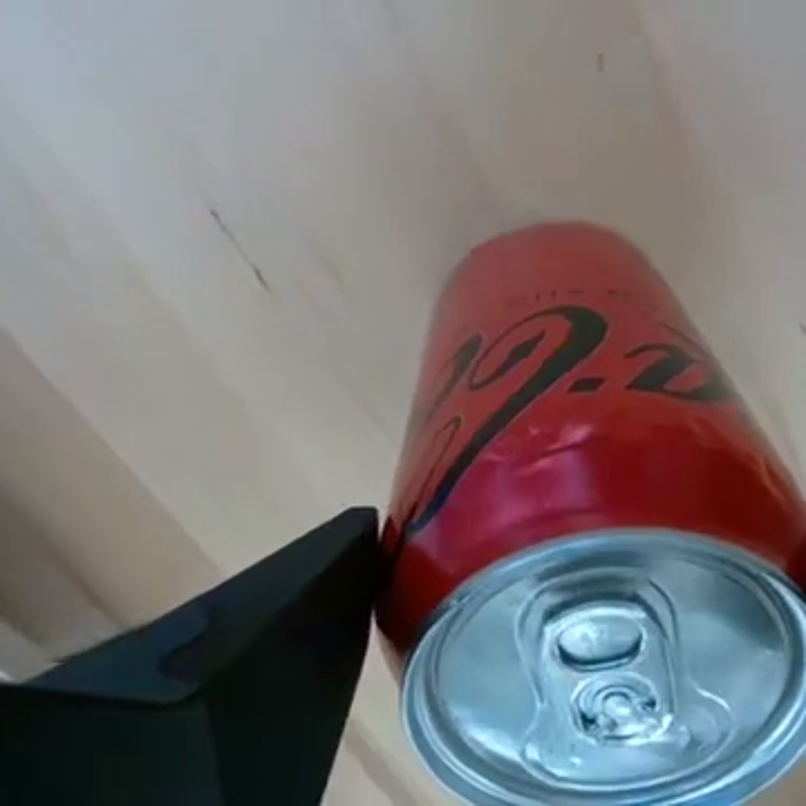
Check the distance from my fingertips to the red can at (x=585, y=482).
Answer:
about 27 mm
